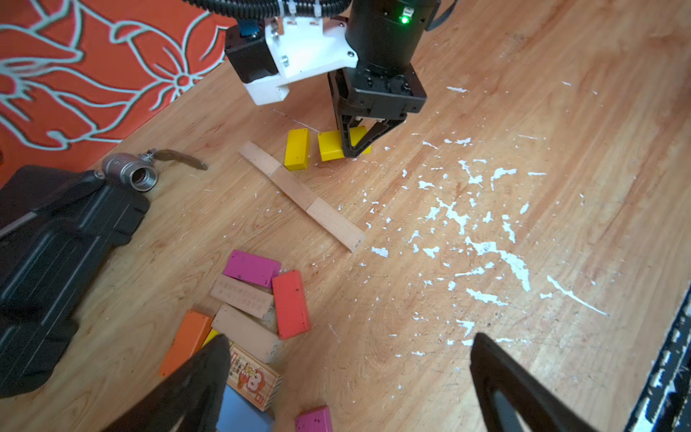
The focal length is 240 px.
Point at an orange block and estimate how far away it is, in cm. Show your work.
Position in the image: (289, 293)
Opposite edges: (275, 307), (305, 301)
Apparent span = √((305 − 275)² + (307 − 301)²) = 31 px
Actual span ≈ 3.2 cm
Depth = focal length × actual span ÷ apparent span = 240 × 3.2 ÷ 31 = 24.8 cm
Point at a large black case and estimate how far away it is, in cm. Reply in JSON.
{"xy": [63, 258], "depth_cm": 28.5}
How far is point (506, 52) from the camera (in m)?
0.37
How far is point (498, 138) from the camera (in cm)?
31.1
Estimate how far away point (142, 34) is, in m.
0.41
